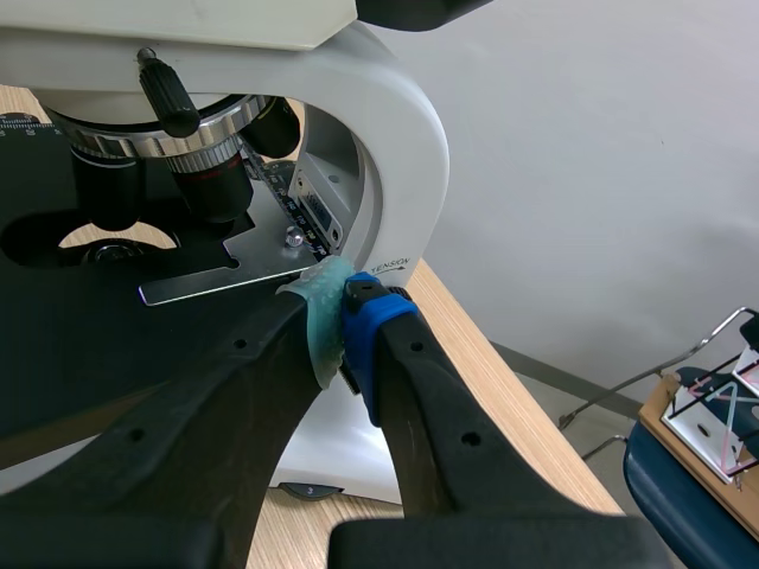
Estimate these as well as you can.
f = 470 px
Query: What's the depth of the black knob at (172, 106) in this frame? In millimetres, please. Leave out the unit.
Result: 103
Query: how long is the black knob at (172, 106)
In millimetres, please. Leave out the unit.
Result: 24
